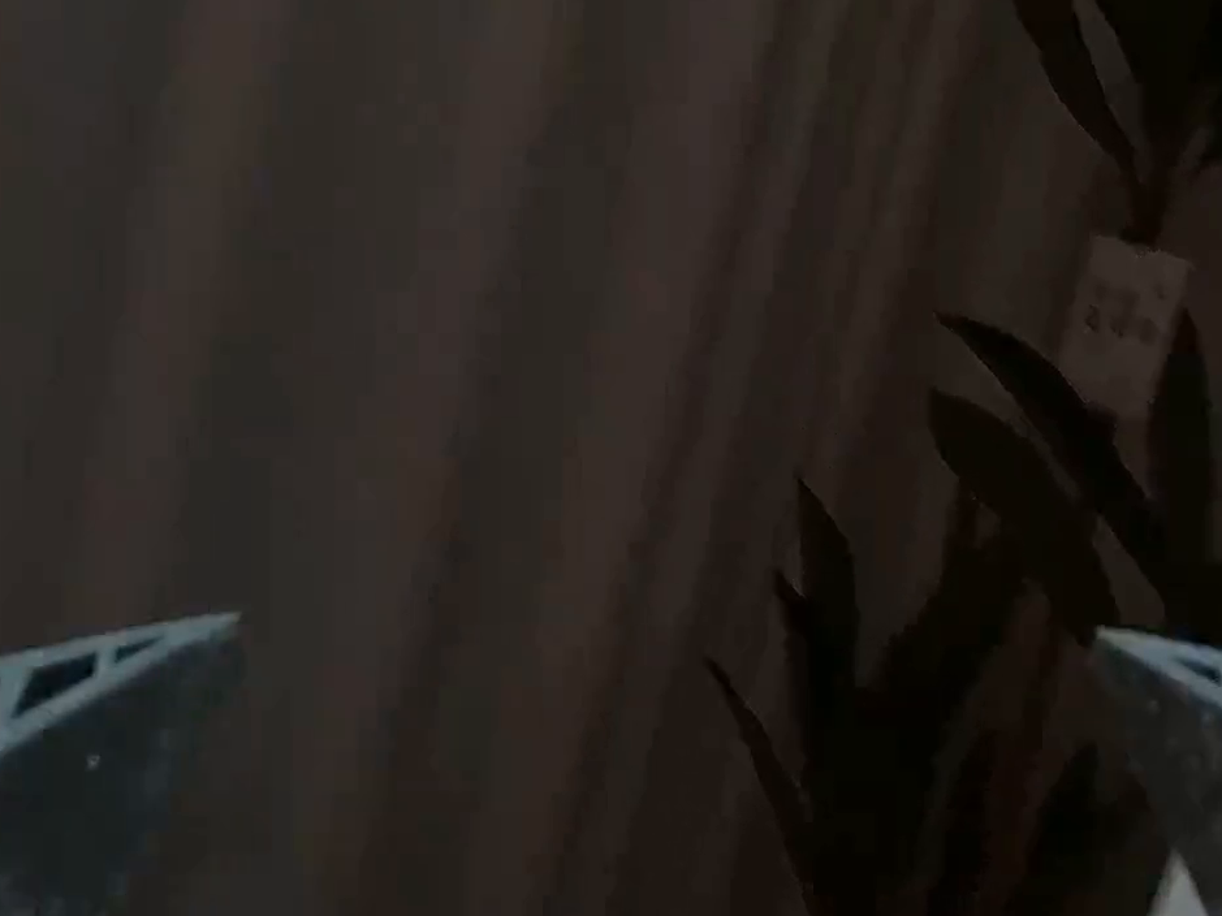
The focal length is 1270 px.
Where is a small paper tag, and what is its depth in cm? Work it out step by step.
Location: (1134, 286)
Opposite edges: (1094, 407), (1143, 248)
Apparent size = √((1143 − 1094)² + (407 − 248)²) = 166 px
Actual size ≈ 12.7 cm
Distance from the camera = focal length × actual size / apparent size = 1270 × 12.7 / 166 = 97.2 cm
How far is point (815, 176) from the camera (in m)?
1.155
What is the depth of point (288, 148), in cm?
95.5
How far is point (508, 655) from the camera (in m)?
1.097
